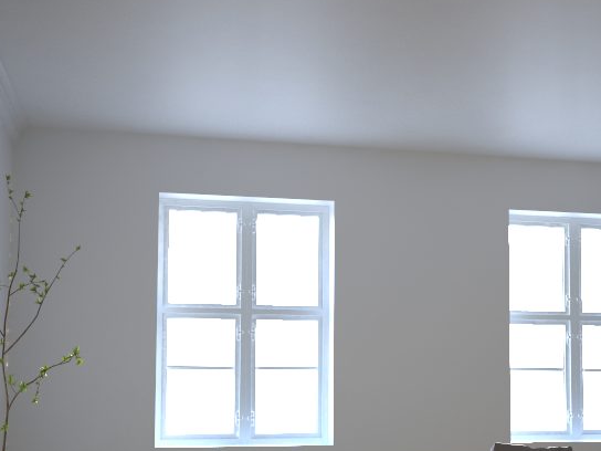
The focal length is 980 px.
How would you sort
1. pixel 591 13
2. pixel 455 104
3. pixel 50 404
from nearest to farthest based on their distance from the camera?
pixel 591 13, pixel 455 104, pixel 50 404

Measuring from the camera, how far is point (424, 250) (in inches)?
276

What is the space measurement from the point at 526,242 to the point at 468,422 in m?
1.49

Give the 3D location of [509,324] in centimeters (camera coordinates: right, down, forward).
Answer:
(153, 72, 702)

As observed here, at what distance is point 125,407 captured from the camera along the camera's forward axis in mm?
6518

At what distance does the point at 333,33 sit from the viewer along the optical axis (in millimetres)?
4852

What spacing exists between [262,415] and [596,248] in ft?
9.49

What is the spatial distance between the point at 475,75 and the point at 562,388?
2967 millimetres

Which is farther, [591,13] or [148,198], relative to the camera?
[148,198]

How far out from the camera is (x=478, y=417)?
6874mm

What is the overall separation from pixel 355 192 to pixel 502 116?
130cm

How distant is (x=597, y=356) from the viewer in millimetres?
7356

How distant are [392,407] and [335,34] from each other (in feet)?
9.70

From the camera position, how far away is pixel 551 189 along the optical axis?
23.8 ft

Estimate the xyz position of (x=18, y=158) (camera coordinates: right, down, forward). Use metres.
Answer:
(-1.83, -0.42, 6.68)

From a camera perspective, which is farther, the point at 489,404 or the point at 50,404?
the point at 489,404

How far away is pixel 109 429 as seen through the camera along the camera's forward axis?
21.2 ft

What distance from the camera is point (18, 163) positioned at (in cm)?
668

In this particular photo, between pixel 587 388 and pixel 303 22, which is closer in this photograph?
pixel 303 22

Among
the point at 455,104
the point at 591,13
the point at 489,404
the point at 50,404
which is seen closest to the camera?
the point at 591,13

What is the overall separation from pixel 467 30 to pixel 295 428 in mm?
3323

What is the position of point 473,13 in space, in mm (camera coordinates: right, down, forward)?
(794, -966, 4538)

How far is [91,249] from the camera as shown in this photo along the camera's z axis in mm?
6655
